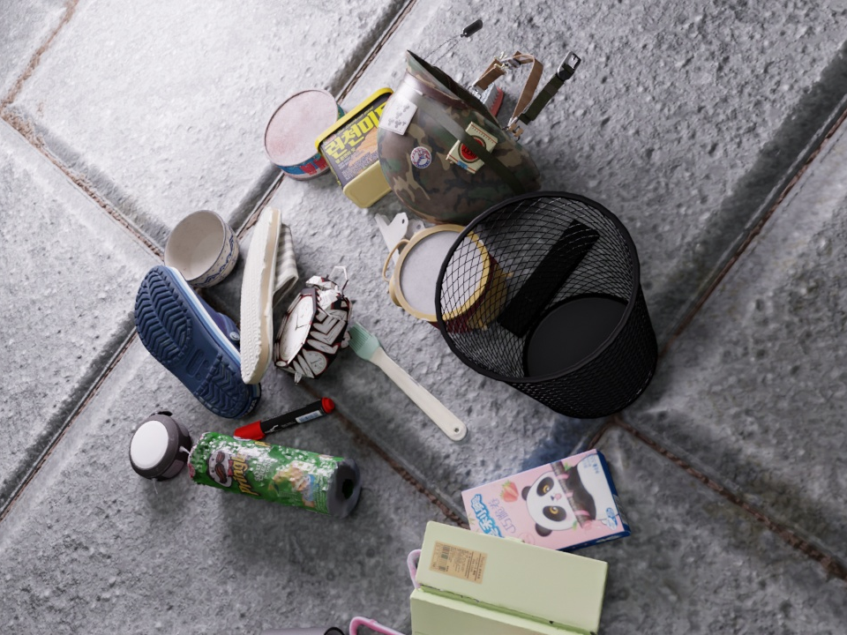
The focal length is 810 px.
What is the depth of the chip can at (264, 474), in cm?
100.3
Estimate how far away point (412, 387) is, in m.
0.98
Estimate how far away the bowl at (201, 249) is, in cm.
120.6
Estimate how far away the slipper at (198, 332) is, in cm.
113.3
